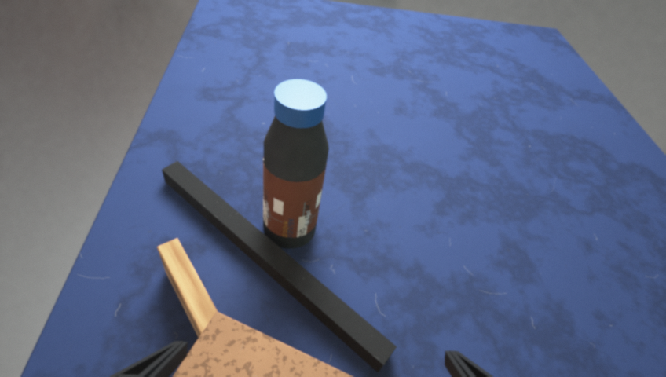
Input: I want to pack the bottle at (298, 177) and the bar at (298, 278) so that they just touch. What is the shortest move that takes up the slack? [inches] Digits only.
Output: 0.2
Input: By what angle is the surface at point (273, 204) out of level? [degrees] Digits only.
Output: 90
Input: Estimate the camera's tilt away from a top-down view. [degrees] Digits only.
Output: 43
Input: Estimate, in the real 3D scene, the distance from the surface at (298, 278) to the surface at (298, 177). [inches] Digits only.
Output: 2.9
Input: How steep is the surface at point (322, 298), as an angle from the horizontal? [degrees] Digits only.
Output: 0
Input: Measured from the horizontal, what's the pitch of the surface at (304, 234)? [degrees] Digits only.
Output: 89
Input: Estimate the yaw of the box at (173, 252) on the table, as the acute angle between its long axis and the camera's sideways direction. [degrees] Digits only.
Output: 54
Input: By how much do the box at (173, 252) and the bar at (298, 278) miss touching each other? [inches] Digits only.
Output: 1.4
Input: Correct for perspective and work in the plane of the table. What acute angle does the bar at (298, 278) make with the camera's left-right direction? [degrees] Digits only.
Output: 40
